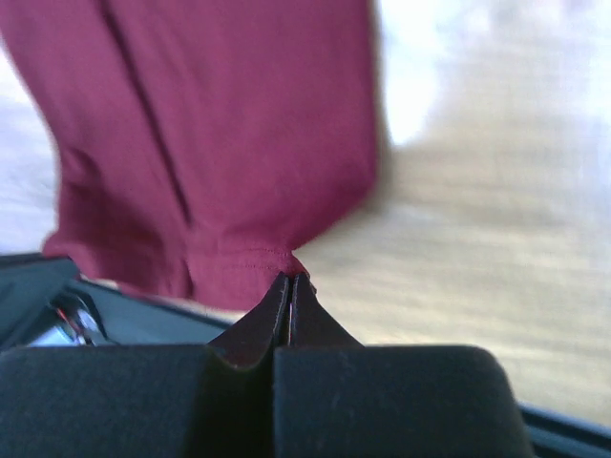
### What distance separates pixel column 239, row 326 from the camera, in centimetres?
~9.2 centimetres.

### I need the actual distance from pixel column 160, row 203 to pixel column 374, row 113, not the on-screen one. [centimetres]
~16.0 centimetres.

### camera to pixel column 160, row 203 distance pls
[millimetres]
~251 millimetres.

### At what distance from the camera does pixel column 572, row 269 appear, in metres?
~0.152 metres.

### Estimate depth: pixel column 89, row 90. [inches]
~9.0 inches.

